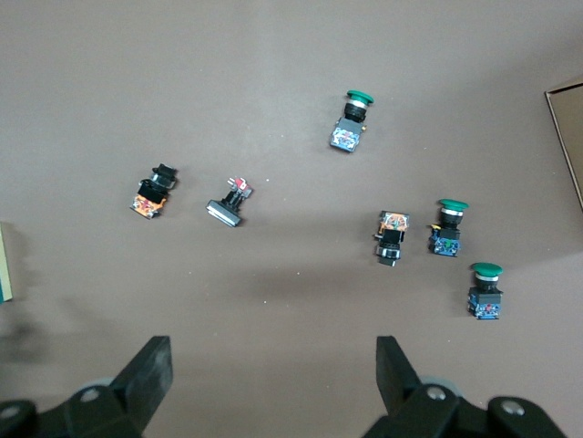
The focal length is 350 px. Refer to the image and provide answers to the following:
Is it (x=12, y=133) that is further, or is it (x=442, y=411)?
(x=12, y=133)

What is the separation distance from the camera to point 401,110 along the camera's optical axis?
1.619 ft

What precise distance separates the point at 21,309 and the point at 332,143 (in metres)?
0.533

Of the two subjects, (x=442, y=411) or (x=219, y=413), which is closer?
(x=442, y=411)

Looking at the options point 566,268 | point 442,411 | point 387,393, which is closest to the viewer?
point 442,411

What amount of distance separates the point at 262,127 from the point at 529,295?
1.541 feet

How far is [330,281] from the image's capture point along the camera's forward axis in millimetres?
527

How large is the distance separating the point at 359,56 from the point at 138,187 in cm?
36.4

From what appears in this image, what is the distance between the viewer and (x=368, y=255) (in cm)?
52.1

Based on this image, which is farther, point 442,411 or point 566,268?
point 566,268

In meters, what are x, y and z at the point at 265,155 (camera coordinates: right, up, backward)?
(-0.040, 0.092, -0.503)

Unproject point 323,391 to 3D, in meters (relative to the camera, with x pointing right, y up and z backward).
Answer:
(0.047, -0.269, -0.551)

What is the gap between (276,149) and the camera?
50.2 centimetres

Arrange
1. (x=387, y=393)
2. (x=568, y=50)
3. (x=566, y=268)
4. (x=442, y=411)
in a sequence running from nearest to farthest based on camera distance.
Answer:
(x=442, y=411)
(x=387, y=393)
(x=568, y=50)
(x=566, y=268)

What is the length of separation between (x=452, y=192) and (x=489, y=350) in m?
0.254

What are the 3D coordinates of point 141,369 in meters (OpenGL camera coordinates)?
(-0.053, -0.052, -0.121)

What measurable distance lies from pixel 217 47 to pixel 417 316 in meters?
0.486

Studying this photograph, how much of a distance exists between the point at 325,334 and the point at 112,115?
0.447 m

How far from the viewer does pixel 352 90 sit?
0.467m

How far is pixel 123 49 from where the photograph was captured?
1.596 feet

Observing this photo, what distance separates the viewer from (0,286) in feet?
1.691

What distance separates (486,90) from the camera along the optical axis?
1.603ft

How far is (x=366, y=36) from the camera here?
48.1 cm
